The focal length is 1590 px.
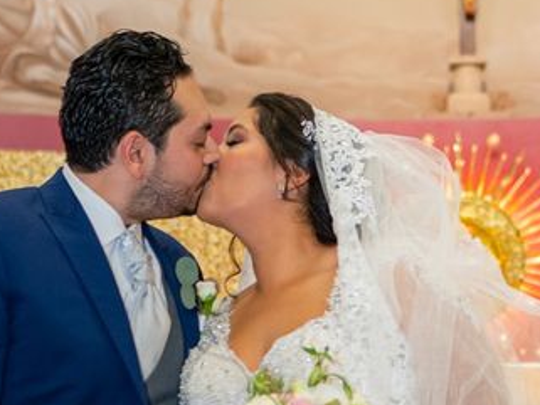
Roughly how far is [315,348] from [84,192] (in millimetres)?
578

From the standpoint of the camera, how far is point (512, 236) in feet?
32.9

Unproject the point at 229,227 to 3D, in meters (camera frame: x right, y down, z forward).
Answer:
(-0.09, 0.06, 3.64)

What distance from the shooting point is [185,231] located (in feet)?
32.7

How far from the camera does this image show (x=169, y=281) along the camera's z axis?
3.57m

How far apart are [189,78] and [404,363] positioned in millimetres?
775

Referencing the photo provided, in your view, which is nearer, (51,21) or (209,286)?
(209,286)

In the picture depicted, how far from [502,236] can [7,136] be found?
325 cm

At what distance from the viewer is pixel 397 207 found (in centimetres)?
379

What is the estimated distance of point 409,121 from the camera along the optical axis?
10225 millimetres

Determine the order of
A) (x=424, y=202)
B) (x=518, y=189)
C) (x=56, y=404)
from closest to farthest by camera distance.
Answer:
(x=56, y=404) < (x=424, y=202) < (x=518, y=189)

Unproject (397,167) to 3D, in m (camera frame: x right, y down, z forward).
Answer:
(0.31, -0.09, 3.85)

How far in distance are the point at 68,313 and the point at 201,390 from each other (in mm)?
414

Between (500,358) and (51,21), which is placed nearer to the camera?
(500,358)

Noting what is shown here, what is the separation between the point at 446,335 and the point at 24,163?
6642mm

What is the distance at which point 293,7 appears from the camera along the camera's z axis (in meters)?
11.4

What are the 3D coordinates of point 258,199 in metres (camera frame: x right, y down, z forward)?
(-0.03, -0.01, 3.63)

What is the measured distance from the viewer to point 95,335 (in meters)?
3.13

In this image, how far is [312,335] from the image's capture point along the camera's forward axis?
3.44 meters

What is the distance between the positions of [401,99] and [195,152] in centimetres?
805

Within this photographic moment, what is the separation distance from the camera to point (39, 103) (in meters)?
10.8

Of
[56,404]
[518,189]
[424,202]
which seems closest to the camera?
[56,404]

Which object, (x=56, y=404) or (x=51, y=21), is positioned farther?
(x=51, y=21)
